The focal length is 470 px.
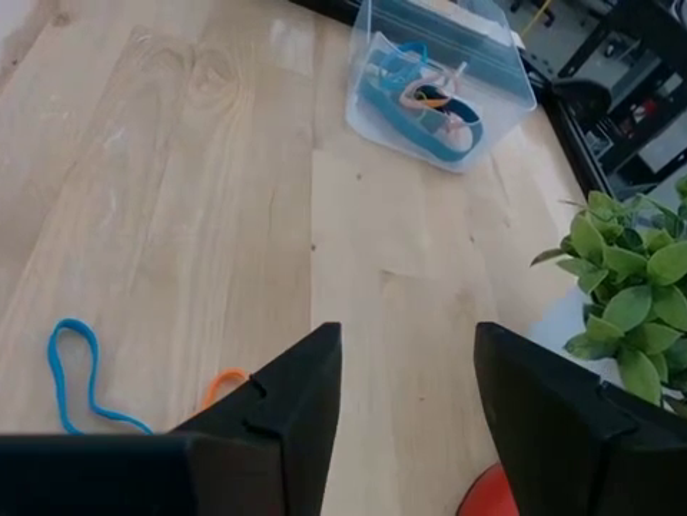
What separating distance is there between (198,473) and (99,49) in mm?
347

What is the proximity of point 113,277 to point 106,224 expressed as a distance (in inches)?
1.27

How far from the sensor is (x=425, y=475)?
8.99 inches

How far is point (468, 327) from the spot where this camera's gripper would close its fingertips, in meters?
0.201

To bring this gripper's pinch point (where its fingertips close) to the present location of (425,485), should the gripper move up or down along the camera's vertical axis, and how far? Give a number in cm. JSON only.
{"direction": "down", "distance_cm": 9.3}

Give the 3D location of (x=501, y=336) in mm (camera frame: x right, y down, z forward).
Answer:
(33, 16, 94)

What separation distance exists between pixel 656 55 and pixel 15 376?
5.899 ft

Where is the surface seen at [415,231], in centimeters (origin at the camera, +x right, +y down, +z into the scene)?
(5.2, -1.9, 33.0)

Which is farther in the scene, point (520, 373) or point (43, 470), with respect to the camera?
point (520, 373)

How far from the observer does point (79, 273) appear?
221 mm

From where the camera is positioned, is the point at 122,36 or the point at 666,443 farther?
the point at 122,36

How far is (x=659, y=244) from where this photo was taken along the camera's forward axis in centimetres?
20.2

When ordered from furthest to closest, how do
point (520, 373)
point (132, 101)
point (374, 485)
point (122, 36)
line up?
point (122, 36)
point (132, 101)
point (374, 485)
point (520, 373)

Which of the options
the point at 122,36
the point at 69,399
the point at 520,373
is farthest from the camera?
the point at 122,36

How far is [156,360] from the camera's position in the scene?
21.2 centimetres

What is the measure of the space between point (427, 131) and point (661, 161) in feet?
7.360

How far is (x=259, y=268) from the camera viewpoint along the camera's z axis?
261mm

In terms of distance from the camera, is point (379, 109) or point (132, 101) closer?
point (132, 101)

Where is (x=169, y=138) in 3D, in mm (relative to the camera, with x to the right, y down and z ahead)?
(-107, -74, 290)

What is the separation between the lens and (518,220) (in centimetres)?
38.9

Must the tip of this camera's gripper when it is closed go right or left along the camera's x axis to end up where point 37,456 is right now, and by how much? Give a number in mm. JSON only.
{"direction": "left", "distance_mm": 38}

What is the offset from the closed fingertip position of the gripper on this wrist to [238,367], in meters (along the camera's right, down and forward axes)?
(-0.065, 0.033, 0.115)

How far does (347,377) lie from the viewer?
0.797 feet

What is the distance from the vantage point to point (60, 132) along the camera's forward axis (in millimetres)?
261

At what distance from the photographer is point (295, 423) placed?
0.064m

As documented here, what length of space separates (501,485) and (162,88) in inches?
12.23

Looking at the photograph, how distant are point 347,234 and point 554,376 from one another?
0.232 meters
